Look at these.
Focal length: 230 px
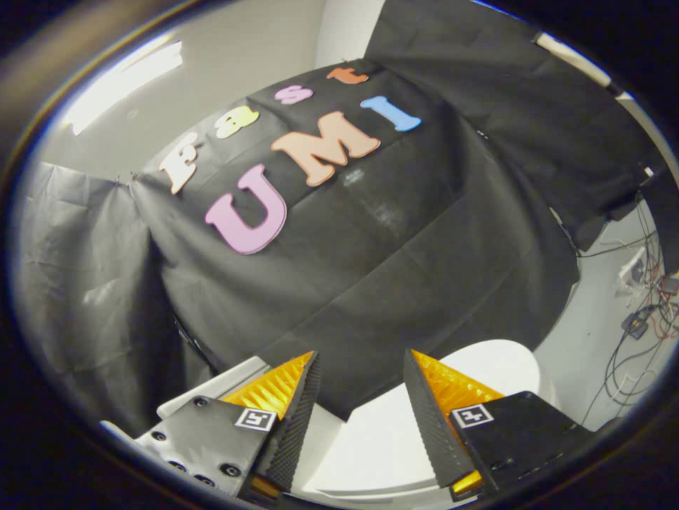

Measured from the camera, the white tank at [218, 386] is 29 centimetres away.
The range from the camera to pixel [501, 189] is 74 centimetres.
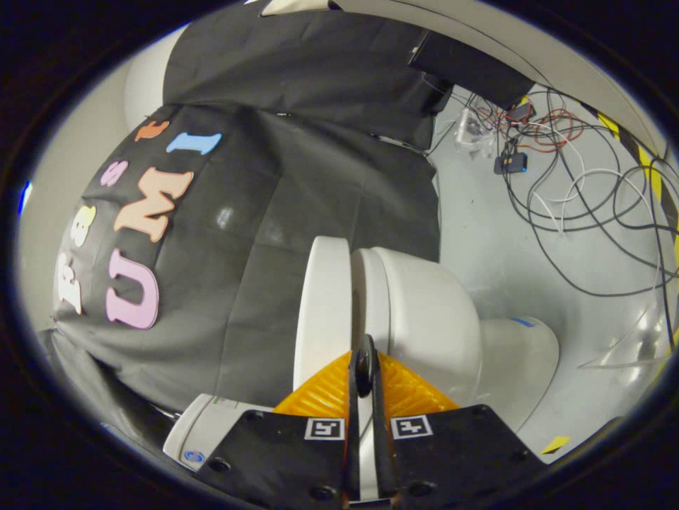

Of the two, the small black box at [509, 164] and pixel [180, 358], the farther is pixel [180, 358].
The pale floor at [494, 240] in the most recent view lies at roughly 49 centimetres from the camera.
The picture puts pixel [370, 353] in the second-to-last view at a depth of 64 centimetres.
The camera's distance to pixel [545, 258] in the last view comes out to 32 centimetres.
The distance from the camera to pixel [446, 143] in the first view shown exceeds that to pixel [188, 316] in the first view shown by 11 centimetres.
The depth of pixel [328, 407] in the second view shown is 8 centimetres.
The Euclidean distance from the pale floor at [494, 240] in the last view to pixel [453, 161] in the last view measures 48 centimetres.
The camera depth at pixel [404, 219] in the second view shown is 84 centimetres.
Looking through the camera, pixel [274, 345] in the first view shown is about 66 centimetres away.
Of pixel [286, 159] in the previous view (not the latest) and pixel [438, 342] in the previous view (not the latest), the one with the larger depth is pixel [286, 159] in the previous view (not the latest).
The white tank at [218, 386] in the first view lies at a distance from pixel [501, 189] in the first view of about 113 centimetres.
